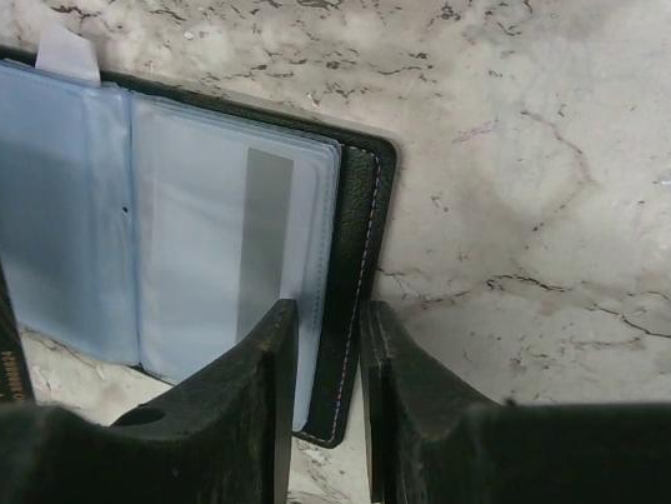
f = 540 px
### How far from the camera would you say pixel (x=506, y=133) is? No need to be exact.
0.12 m

### Is pixel (x=66, y=93) at a shallower depth than pixel (x=293, y=315)?
no

### How far does pixel (x=121, y=395) lie from the point of view of this shot? No need to be exact.
0.21 m

### Could you estimate how far pixel (x=34, y=50) is from the camera? No need to be exact.
0.16 m

### What is the depth value of pixel (x=158, y=76)? No need to be exact.
0.15 m

### What's the depth of pixel (x=391, y=131) in this frame? No need to be exact.
0.13 m

### Say how far pixel (x=506, y=133) is from pixel (x=66, y=93). No need to be exact.
0.12 m

